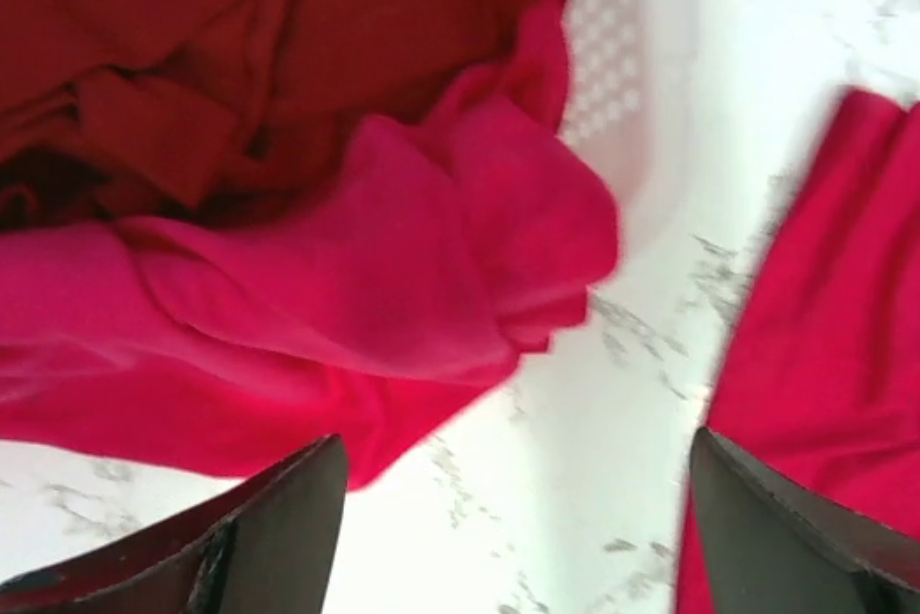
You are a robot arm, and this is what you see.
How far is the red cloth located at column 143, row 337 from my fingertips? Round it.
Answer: 5 inches
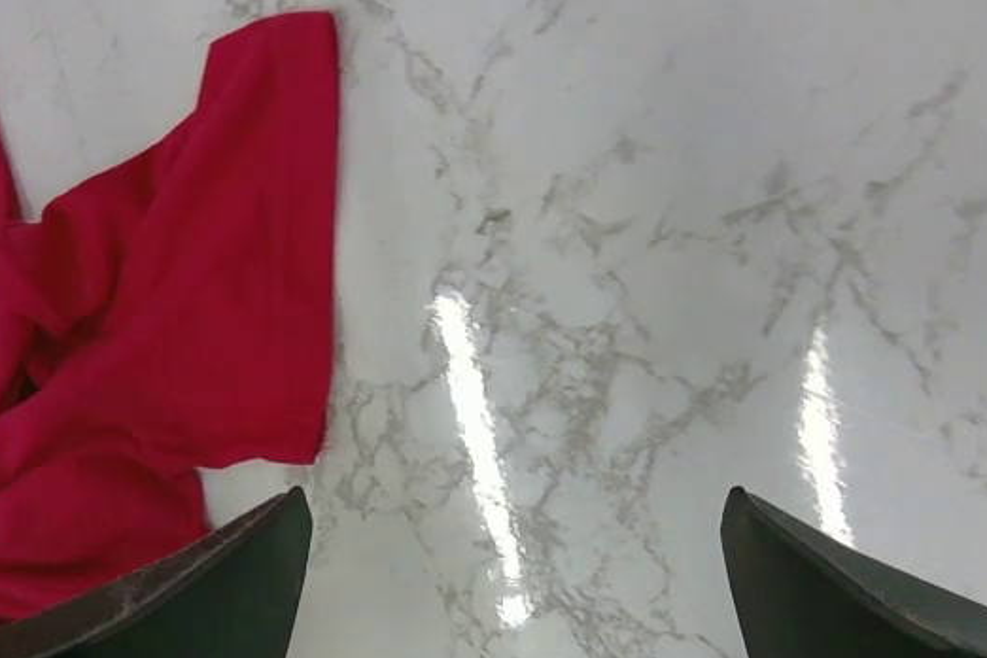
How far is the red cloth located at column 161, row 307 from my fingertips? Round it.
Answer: 7 inches
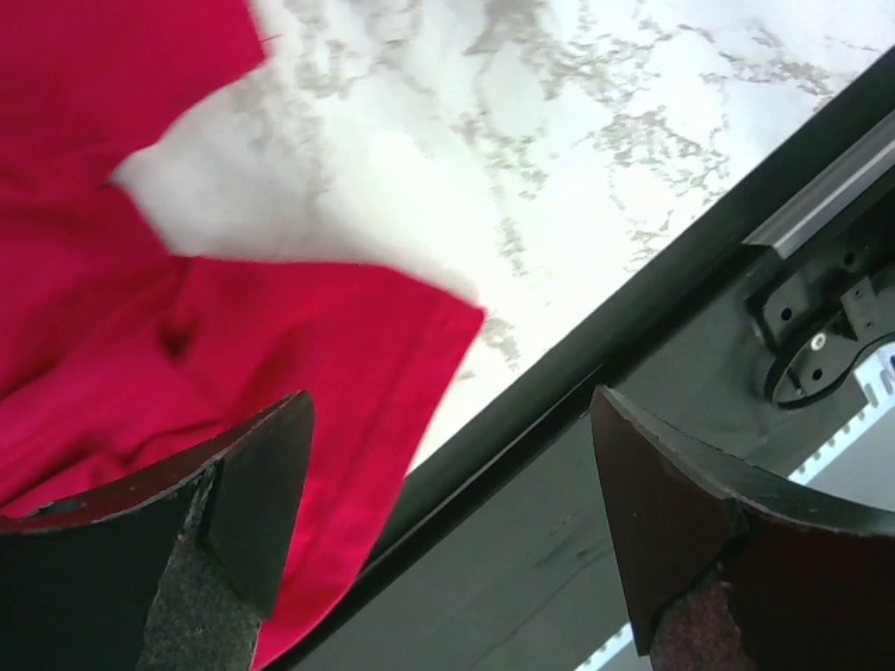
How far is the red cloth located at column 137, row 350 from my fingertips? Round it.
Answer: 4 inches
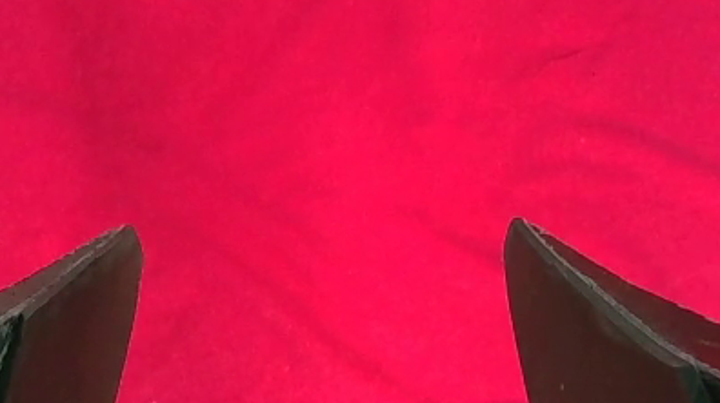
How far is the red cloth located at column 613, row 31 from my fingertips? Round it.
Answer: 10 inches
